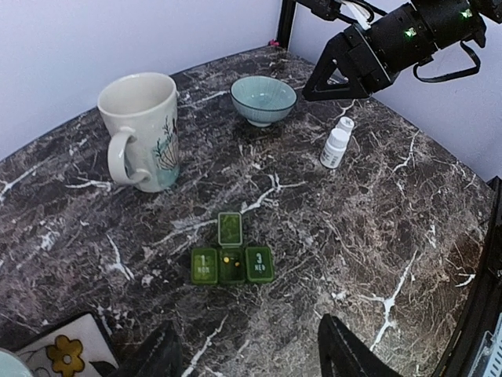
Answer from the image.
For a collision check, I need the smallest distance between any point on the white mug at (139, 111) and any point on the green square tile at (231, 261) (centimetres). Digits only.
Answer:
11
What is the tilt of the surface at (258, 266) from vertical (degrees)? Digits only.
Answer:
88
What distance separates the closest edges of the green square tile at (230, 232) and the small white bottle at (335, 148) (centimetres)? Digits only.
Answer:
17
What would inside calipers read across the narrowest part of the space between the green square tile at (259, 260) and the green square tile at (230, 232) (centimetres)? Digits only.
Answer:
1
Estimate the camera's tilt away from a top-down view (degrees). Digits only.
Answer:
39
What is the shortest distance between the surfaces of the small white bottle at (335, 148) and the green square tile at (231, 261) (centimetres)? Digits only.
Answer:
20
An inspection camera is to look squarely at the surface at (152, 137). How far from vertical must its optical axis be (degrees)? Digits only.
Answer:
87
